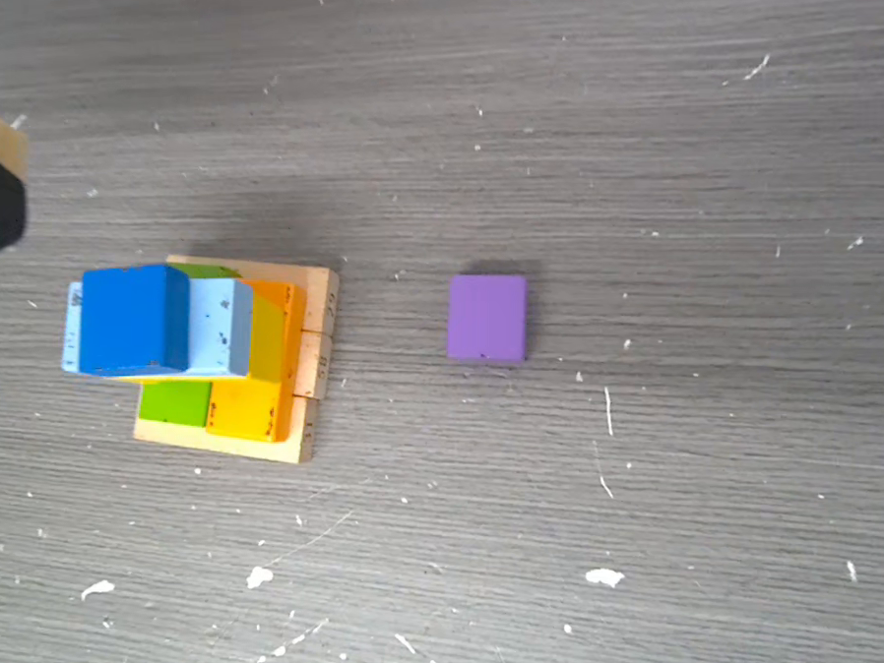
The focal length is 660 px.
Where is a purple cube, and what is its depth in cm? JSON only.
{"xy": [486, 318], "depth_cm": 25.1}
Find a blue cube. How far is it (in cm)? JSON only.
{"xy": [134, 318], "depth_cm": 20.1}
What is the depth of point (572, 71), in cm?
27.2
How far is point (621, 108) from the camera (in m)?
0.27
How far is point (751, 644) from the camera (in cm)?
23.0
